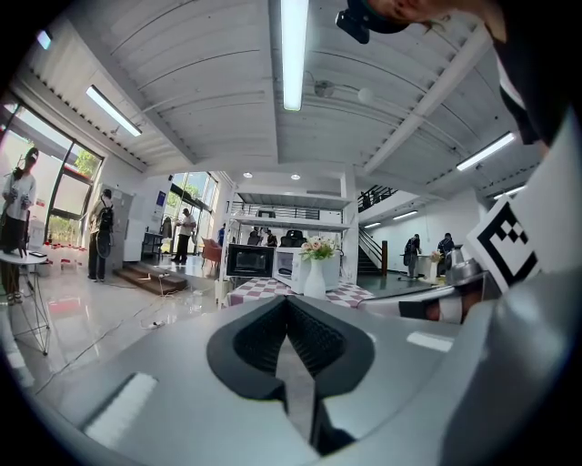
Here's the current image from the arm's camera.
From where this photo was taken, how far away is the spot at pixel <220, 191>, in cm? 606.4 centimetres.
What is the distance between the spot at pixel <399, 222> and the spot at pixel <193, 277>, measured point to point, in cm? 674.9 centimetres.
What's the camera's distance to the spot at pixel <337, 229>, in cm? 227.6 centimetres.
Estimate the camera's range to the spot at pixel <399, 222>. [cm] 448.9 centimetres.
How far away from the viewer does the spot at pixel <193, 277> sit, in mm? 2395 millimetres.
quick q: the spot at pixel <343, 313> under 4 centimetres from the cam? No.
